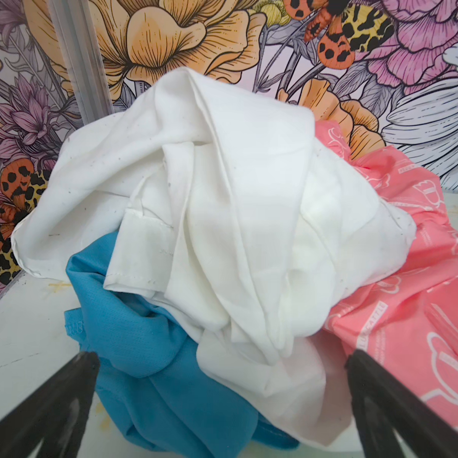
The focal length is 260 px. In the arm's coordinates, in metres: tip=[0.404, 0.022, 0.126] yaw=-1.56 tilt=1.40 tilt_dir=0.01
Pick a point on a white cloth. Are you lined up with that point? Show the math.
White cloth: at (258, 228)
Spot straight below the gripper: (220, 440)
Gap right in the picture ≈ 0.017 m
Gap up in the picture ≈ 0.045 m
Picture right, in the arm's axes = (cos(yaw), sin(yaw)) = (cos(-1.56), sin(-1.56)) = (0.011, -1.000)
Picture up, in the arm's axes = (-sin(yaw), cos(yaw)) = (1.000, 0.011)
Move = gap right · picture right + gap up · picture up = 0.017 · (0.011, -1.000) + 0.045 · (1.000, 0.011) = (0.045, -0.017) m
Goal = tip + move = (0.404, 0.022) + (0.045, -0.017) = (0.449, 0.005) m
Length of the move = √(0.045² + (-0.017)²) = 0.048 m
Lined up (within 0.02 m)? 0.048 ≥ 0.02, so no
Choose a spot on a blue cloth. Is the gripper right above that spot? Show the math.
Blue cloth: at (174, 411)
Spot straight below the gripper: (220, 440)
Gap right in the picture ≈ -0.027 m
Gap up in the picture ≈ 0.014 m
Picture right, in the arm's axes = (cos(yaw), sin(yaw)) = (cos(-1.56), sin(-1.56)) = (0.011, -1.000)
Picture up, in the arm's axes = (-sin(yaw), cos(yaw)) = (1.000, 0.011)
Move = gap right · picture right + gap up · picture up = -0.027 · (0.011, -1.000) + 0.014 · (1.000, 0.011) = (0.014, 0.027) m
Goal = tip + move = (0.404, 0.022) + (0.014, 0.027) = (0.418, 0.049) m
Length of the move = √(0.014² + 0.027²) = 0.030 m
Lined up (within 0.02 m)? 0.030 ≥ 0.02, so no
